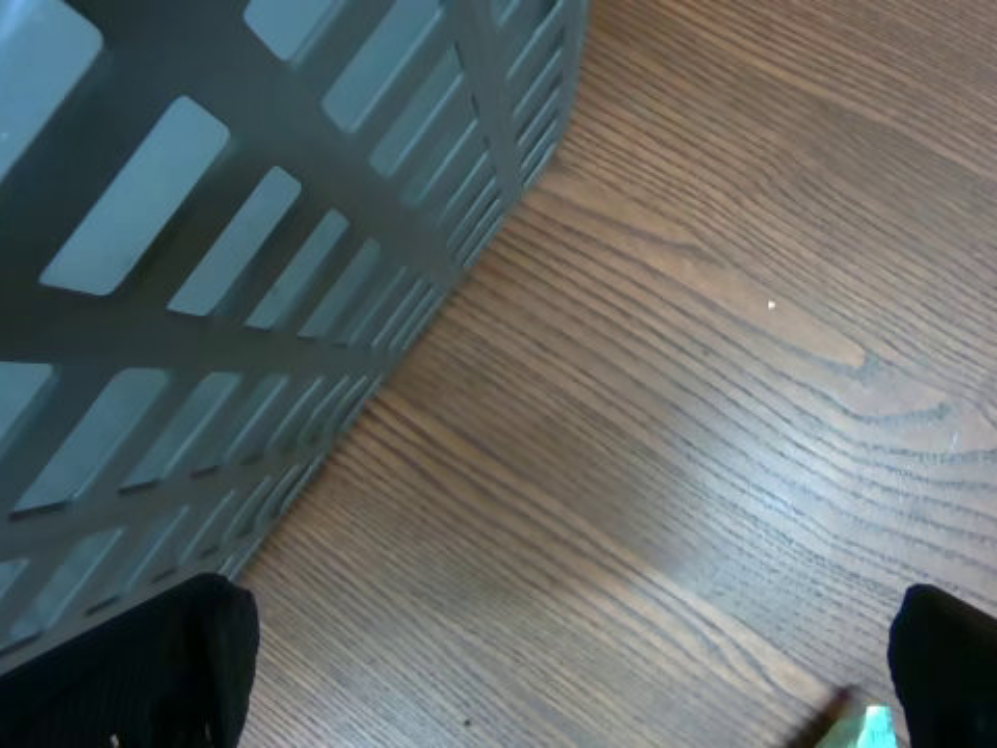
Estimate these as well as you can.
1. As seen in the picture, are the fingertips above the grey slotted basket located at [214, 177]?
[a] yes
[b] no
[b] no
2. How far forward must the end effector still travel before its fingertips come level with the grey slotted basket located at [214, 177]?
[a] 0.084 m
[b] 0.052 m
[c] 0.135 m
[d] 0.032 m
[d] 0.032 m
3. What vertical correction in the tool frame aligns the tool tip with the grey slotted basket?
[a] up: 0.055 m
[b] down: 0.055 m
[a] up: 0.055 m
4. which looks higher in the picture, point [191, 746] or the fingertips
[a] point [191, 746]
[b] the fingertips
[b] the fingertips
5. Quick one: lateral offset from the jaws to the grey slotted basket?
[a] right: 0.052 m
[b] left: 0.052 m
[b] left: 0.052 m
